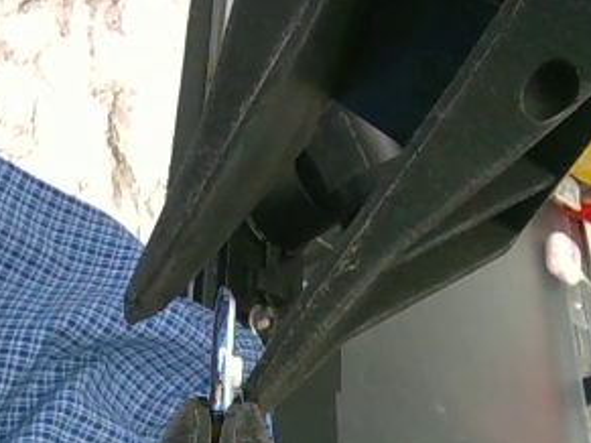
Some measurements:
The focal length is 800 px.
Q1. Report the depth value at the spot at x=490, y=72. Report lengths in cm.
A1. Depth: 13.1 cm.

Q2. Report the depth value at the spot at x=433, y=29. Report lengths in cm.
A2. Depth: 17.0 cm.

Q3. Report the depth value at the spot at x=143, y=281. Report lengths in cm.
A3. Depth: 15.4 cm.

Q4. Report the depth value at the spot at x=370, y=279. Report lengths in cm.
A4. Depth: 14.2 cm.

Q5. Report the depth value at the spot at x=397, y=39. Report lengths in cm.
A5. Depth: 17.7 cm.

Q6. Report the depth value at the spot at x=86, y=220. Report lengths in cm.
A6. Depth: 44.8 cm.

